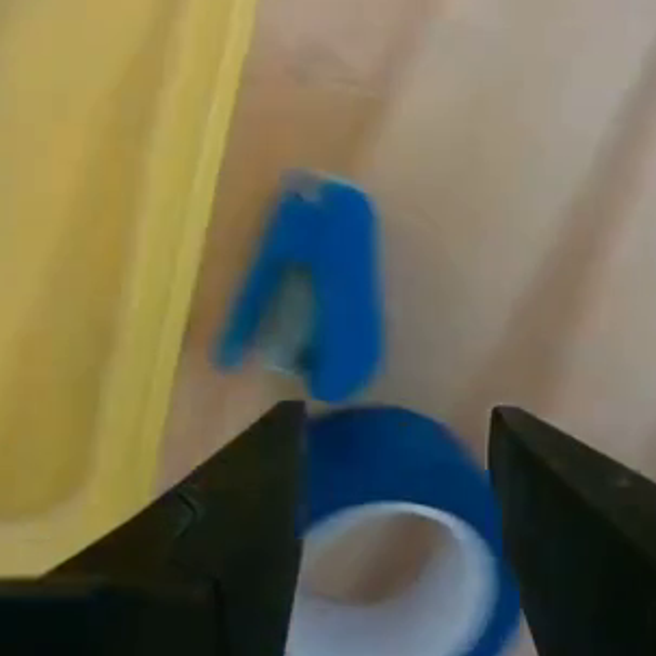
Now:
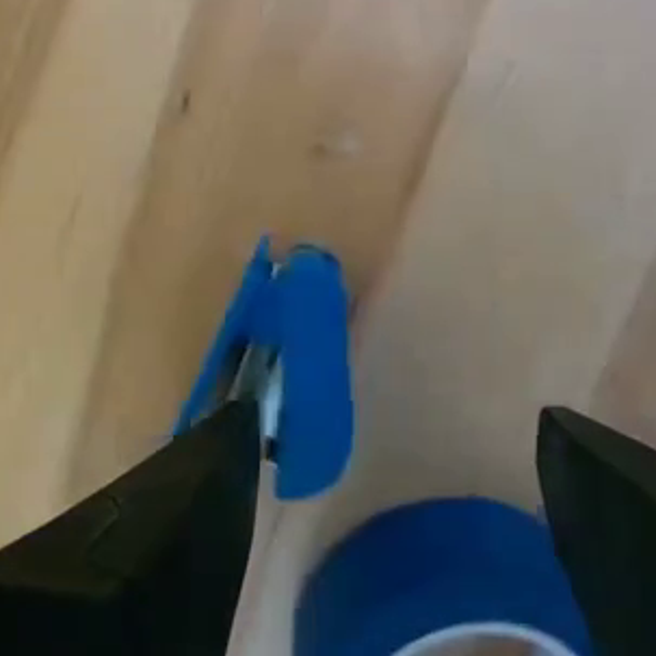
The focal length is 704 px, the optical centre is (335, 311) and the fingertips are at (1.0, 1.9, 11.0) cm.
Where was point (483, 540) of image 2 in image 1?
[406, 440]
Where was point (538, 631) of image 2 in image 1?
[448, 514]
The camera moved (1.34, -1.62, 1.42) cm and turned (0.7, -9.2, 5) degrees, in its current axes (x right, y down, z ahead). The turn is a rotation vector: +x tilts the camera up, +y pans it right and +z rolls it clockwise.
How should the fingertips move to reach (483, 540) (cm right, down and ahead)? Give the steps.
Match in image 1: (406, 440)
Lens distortion: small
With the camera's turn undone = (406, 440) rotated by (-0.7, 9.2, -5) degrees = (535, 441)
Parallax in y = 441 − 540 = -99 px
Pixels from centre = 441 − 311 = 130 px
Depth = (focal length × move down − pixels from centre × move ahead) ÷ parallax = (704 × (-1.62) − 130 × 1.42) ÷ (-99) = (-1140.48 − 184.6) ÷ (-99) = -1325.08 ÷ (-99) = 13.4 cm
Right of the camera = (x − centre x) × depth ÷ focal length = (483 − 335) × 13.4 ÷ 704 = 2.8 cm
Down from the camera = (y − centre y) × depth ÷ focal length = (540 − 311) × 13.4 ÷ 704 = 4.4 cm
Offset = (right, down, depth) − fingertips = (2.8, 4.4, 13.4) − (1.0, 1.9, 11.0) = (1.8, 2.5, 2.4) cm
Is that point where the fingertips would close? no
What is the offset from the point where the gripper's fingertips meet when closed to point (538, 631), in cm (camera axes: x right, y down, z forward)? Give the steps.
Match in image 1: (448, 514)
Lens distortion: small
With the camera's turn undone = (448, 514) rotated by (-0.7, 9.2, -5) degrees = (587, 516)
Parallax in y = 516 − 631 = -115 px
Pixels from centre = 516 − 311 = 205 px
Depth = (focal length × move down − pixels from centre × move ahead) ÷ parallax = (704 × (-1.62) − 205 × 1.42) ÷ (-115) = (-1140.48 − 291.1) ÷ (-115) = -1431.58 ÷ (-115) = 12.4 cm
Right of the camera = (x − centre x) × depth ÷ focal length = (538 − 335) × 12.4 ÷ 704 = 3.6 cm
Down from the camera = (y − centre y) × depth ÷ focal length = (631 − 311) × 12.4 ÷ 704 = 5.6 cm
Offset = (right, down, depth) − fingertips = (3.6, 5.6, 12.4) − (1.0, 1.9, 11.0) = (2.6, 3.7, 1.4) cm
Is that point where the fingertips would close? no
